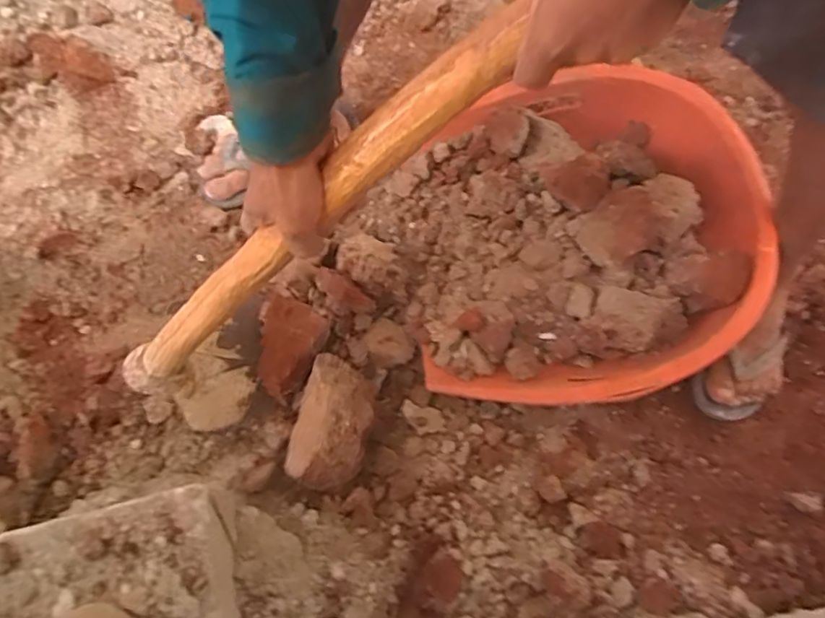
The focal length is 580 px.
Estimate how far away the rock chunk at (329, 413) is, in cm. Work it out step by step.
Edges: (348, 363), (315, 490)
True size ≈ 15.1 cm
Size in pixels = √((348 − 315)² + (490 − 363)²) = 131 px
Distance = focal length × true size ÷ size in pixels = 580 × 15.1 ÷ 131 = 66.9 cm
